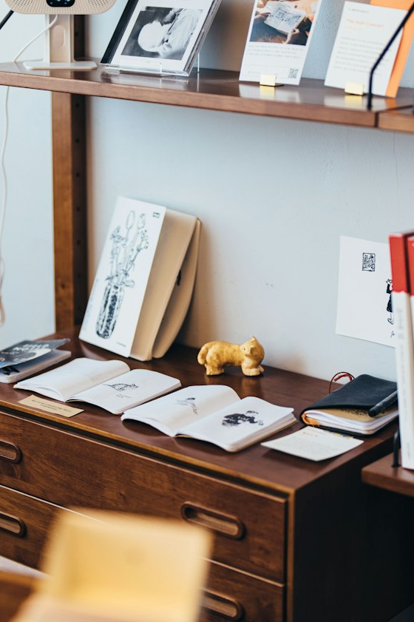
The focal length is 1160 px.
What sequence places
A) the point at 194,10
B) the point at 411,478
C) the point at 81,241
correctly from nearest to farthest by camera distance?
the point at 411,478 → the point at 194,10 → the point at 81,241

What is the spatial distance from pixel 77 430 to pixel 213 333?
1.25 ft

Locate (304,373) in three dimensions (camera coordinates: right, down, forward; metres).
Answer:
(0.16, 0.10, 1.93)

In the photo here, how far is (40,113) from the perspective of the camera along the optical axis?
2.18 m

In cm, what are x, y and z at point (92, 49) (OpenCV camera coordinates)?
(-20, -46, 207)

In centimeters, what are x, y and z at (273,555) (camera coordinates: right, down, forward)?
(9, 32, 154)

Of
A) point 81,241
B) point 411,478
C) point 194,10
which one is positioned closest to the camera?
point 411,478

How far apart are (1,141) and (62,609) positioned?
5.24ft

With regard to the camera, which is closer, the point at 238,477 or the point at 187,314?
the point at 238,477

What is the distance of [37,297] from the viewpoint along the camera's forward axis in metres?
2.30

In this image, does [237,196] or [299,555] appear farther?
[237,196]

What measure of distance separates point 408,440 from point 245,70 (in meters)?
0.62

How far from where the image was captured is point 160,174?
203cm

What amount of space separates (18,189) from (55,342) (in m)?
0.38

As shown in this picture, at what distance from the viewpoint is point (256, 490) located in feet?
5.04

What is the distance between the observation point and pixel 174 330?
6.61ft

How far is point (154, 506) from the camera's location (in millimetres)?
1659

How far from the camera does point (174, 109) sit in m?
1.98

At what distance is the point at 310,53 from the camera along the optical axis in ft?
5.90

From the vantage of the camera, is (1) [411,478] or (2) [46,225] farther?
(2) [46,225]

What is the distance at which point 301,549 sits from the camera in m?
1.53

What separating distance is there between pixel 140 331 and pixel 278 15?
0.57 meters

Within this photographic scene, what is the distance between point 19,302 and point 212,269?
511 millimetres
